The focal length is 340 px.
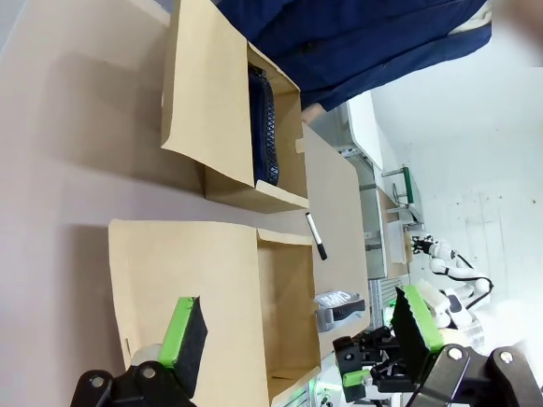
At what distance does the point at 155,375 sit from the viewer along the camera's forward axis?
0.283 feet

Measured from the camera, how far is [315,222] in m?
0.82

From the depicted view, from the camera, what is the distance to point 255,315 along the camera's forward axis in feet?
1.31

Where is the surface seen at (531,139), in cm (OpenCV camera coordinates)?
(277.9, -71.3, 283.8)

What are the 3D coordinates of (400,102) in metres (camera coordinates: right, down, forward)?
(1.153, -0.920, 2.812)

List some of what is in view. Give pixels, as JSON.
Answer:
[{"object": "navy pouch", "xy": [264, 124]}]

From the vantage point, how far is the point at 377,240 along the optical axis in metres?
1.96

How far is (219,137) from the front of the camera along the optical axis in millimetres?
367

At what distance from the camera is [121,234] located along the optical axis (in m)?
0.29

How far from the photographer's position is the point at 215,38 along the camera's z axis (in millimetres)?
384

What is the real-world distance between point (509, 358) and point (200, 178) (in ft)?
1.47

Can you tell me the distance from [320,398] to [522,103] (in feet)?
10.28

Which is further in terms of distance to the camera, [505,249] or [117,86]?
[505,249]

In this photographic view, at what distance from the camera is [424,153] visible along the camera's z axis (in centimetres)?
345.4

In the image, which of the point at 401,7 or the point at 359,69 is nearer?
the point at 401,7

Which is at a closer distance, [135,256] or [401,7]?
[135,256]

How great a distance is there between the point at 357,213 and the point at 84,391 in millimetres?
1137

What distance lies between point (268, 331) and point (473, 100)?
9.872 feet
